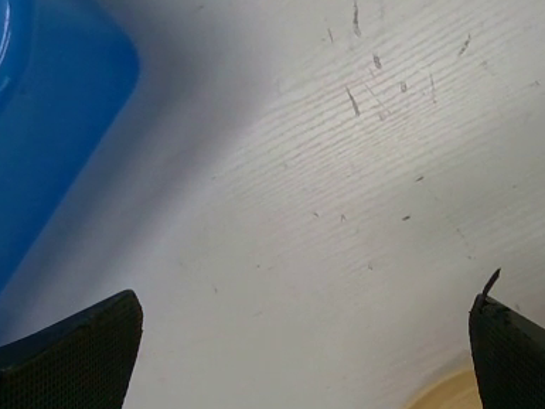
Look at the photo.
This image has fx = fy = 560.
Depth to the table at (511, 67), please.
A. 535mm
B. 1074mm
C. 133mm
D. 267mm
D

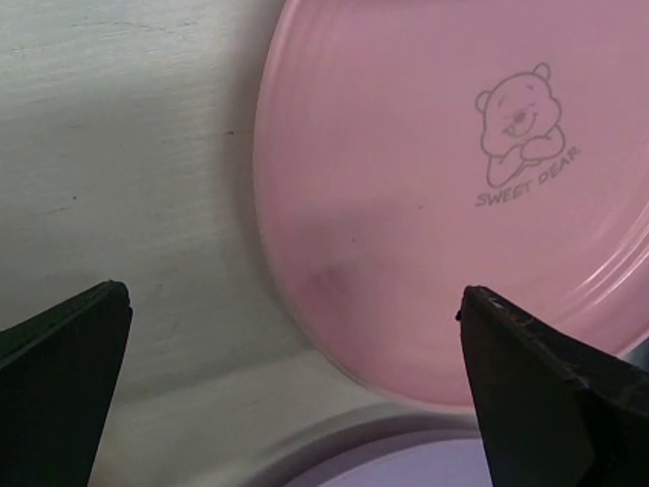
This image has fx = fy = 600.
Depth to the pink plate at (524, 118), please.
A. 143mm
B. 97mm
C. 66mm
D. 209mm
D

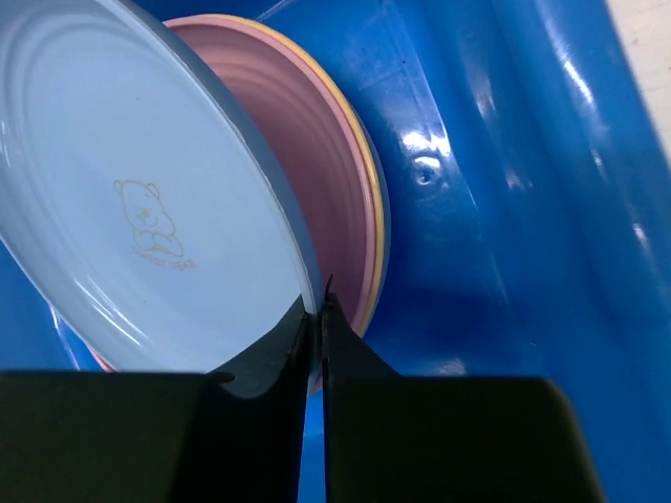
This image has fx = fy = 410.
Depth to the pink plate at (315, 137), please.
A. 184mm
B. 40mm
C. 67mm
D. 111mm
A

